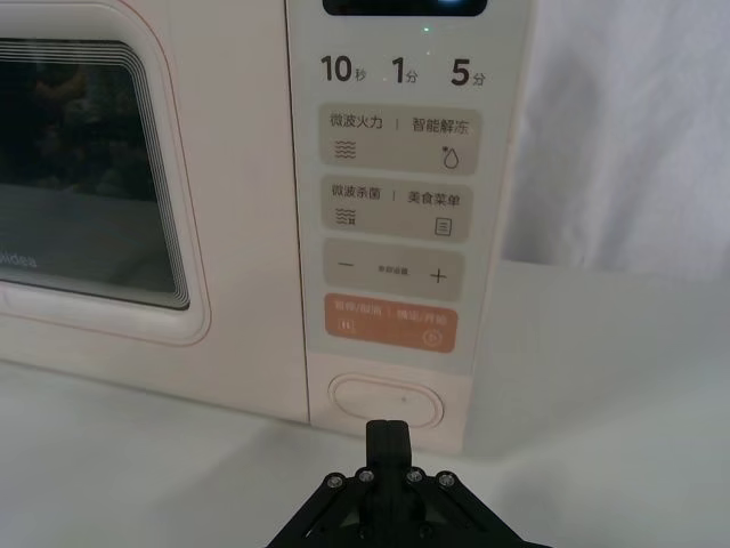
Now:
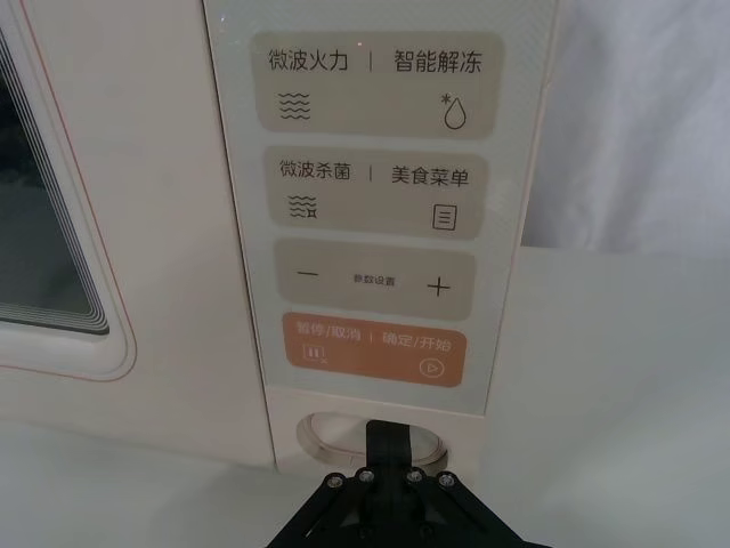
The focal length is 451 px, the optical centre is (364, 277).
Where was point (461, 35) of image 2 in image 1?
[455, 111]
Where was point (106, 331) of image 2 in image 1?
[186, 307]
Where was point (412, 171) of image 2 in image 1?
[422, 195]
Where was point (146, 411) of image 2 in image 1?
[209, 373]
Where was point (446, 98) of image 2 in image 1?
[445, 149]
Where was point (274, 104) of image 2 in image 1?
[331, 147]
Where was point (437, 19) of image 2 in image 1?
[440, 101]
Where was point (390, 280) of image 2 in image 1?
[404, 270]
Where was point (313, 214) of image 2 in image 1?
[352, 221]
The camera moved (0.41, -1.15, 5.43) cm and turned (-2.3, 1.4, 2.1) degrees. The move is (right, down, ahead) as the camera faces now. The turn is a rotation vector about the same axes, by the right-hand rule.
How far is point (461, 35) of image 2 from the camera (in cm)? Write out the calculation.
Match in image 1: (455, 111)
Lens distortion: small
With the camera's turn undone = (455, 111) rotated by (2.3, -1.4, -2.1) degrees = (438, 88)
Parallax in y = 88 − 35 = 53 px
Pixels from centre = 88 − 277 = -189 px
Depth = (focal length × move down − pixels from centre × move ahead) / parallax = (451 × (-1.15) − (-189) × 5.43) / 53 = (-518.65 − (-1026.27)) / 53 = 507.62 / 53 = 9.6 cm
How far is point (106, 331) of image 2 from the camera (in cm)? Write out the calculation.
Match in image 1: (186, 307)
Lens distortion: small
With the camera's turn undone = (186, 307) rotated by (2.3, -1.4, -2.1) degrees = (174, 296)
Parallax in x = 174 − 106 = 68 px
Pixels from centre = 174 − 364 = -190 px
Depth = (focal length × move right − pixels from centre × move ahead) / parallax = (451 × 0.41 − (-190) × 5.43) / 68 = (184.91 − (-1031.7)) / 68 = 1216.61 / 68 = 17.9 cm
